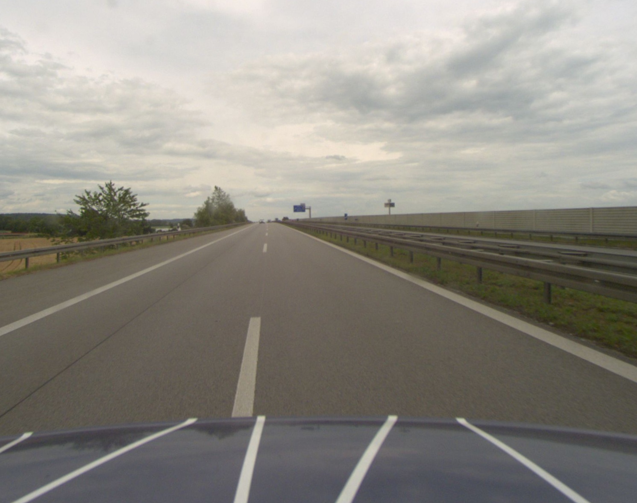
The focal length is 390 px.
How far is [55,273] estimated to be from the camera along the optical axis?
1256 cm

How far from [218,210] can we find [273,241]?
49.9 m

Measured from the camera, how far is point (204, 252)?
748 inches

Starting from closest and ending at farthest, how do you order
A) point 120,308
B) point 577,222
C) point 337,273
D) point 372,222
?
point 120,308, point 337,273, point 577,222, point 372,222

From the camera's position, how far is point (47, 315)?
6734 mm

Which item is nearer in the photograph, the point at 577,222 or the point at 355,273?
the point at 355,273

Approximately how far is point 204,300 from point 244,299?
82 centimetres

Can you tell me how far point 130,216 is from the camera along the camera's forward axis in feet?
95.9

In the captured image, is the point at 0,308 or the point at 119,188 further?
the point at 119,188

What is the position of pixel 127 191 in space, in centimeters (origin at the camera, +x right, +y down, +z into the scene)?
(-1605, -497, 2999)

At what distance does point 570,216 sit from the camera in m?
28.6

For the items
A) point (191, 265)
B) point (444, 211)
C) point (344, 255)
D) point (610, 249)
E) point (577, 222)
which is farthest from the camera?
point (444, 211)

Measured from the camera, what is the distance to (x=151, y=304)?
24.7 feet

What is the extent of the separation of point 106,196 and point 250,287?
22.6m

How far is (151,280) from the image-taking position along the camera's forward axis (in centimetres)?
1067

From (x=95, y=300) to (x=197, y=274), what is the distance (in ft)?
13.2

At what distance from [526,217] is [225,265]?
27308mm

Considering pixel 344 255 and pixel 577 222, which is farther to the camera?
pixel 577 222

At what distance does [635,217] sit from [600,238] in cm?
251

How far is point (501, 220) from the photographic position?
35.9m

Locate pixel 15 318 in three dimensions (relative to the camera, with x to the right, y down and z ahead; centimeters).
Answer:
(-560, 125, 649)

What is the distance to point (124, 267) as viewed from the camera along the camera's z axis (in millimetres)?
13810

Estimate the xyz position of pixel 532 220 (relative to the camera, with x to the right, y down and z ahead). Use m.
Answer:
(15.78, -2.43, 32.15)
